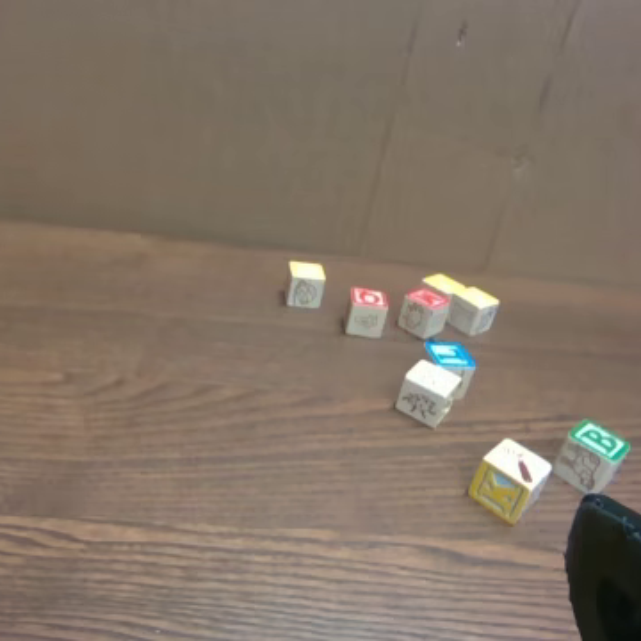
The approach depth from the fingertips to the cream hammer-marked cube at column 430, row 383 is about 25.8 centimetres.
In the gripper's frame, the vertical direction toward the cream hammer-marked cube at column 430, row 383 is down.
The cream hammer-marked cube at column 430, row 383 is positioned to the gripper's right.
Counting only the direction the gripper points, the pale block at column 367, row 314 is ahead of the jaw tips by 35.9 centimetres.
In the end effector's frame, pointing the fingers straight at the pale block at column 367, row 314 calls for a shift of 9.1 centimetres to the right and 13.1 centimetres down.
